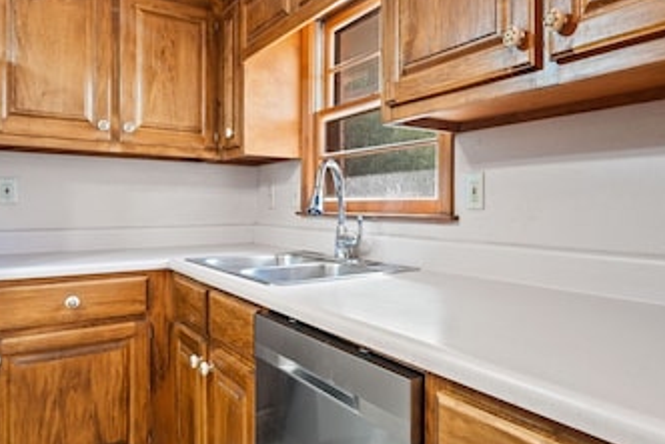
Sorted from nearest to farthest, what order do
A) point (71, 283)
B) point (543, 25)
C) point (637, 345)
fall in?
point (637, 345) < point (543, 25) < point (71, 283)

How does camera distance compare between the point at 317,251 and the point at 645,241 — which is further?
the point at 317,251

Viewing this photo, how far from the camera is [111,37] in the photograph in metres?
2.16

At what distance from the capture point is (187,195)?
2660mm

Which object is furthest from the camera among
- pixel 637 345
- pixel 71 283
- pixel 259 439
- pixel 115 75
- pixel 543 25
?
pixel 115 75

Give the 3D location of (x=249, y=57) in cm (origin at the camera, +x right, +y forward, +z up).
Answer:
(-32, 208, 70)

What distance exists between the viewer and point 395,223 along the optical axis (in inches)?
66.2

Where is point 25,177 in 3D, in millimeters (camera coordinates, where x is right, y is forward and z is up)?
(-1294, 2318, 202)

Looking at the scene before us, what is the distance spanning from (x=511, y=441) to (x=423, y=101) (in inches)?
31.1

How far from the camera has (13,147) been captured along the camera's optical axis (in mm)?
2092

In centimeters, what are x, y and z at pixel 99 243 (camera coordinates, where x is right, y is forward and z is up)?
(-105, 246, -9)

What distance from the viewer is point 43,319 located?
1817 mm

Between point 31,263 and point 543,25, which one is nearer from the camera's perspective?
point 543,25

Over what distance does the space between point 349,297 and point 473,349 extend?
0.45m

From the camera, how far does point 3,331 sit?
1.78m

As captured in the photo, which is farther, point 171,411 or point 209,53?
point 209,53

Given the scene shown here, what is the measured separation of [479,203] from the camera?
1.35m

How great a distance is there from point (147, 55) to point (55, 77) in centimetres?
36

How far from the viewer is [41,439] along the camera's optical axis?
184 cm

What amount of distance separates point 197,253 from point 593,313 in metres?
1.73

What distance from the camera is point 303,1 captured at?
162 cm

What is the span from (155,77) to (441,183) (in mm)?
1456

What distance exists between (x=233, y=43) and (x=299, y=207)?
0.78 m
